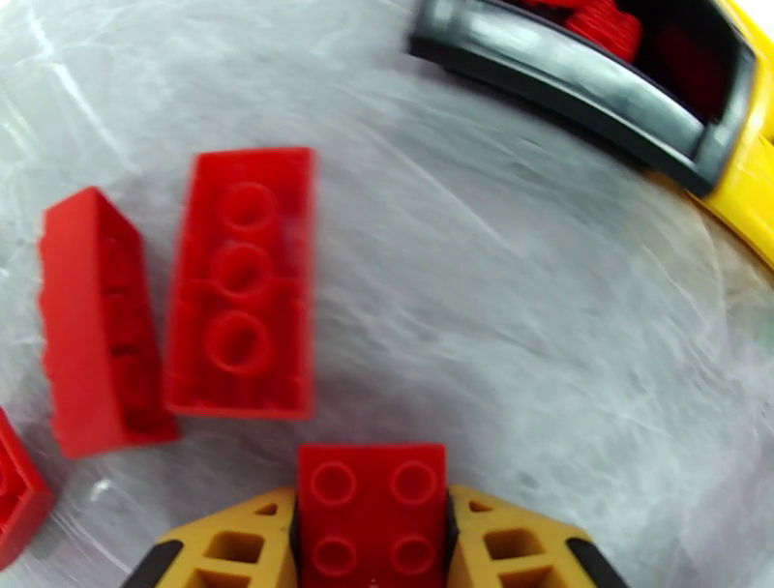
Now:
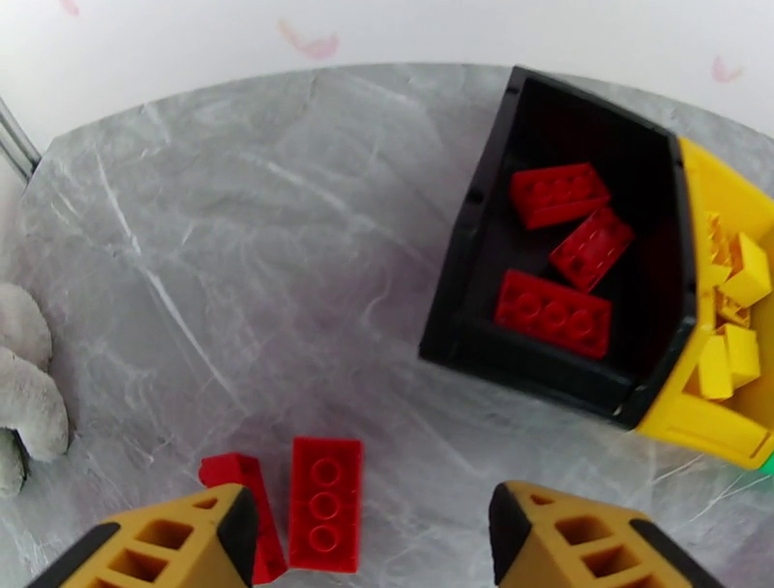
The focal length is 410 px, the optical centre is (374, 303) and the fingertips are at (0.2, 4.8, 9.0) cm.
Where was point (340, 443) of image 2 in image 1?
[274, 154]
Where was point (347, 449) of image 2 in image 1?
[286, 165]
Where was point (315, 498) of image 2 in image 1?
[225, 258]
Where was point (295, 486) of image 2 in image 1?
[188, 239]
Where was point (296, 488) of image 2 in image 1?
[190, 242]
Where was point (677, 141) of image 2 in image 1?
out of view
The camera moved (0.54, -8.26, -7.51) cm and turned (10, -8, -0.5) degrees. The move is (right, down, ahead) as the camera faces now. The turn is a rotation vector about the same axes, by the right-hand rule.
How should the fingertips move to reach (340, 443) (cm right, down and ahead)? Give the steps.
Same point in image 1: (274, 154)
Lens distortion: small
Without the rotation = (274, 154) rotated by (-10, 8, 0.5) degrees = (337, 233)
Parallax in y = 233 - 443 = -210 px
Pixels from centre = 233 - 303 = -70 px
Depth = (focal length * move down - pixels from centre * move ahead) / parallax = (410 * (-8.26) - (-70) * (-7.51)) / (-210) = (-3386.6 - 525.7) / (-210) = -3912.3 / (-210) = 18.6 cm
Right of the camera: about -1.7 cm
Down from the camera: about 6.7 cm
From the fingertips = (right, down, depth) - fingertips = (-1.7, 6.7, 18.6) - (0.2, 4.8, 9.0) = (-1.9, 1.9, 9.6) cm
Between the fingers? no
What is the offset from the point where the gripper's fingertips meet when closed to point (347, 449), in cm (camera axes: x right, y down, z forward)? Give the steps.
Same point in image 1: (286, 165)
Lens distortion: small
Without the rotation = (286, 165) rotated by (-10, 8, 0.5) degrees = (348, 242)
Parallax in y = 242 - 449 = -207 px
Pixels from centre = 242 - 303 = -61 px
Depth = (focal length * move down - pixels from centre * move ahead) / parallax = (410 * (-8.26) - (-61) * (-7.51)) / (-207) = (-3386.6 - 458.11) / (-207) = -3844.71 / (-207) = 18.6 cm
Right of the camera: about -1.3 cm
Down from the camera: about 7.0 cm
From the fingertips = (right, down, depth) - fingertips = (-1.3, 7.0, 18.6) - (0.2, 4.8, 9.0) = (-1.5, 2.2, 9.6) cm
Between the fingers? no
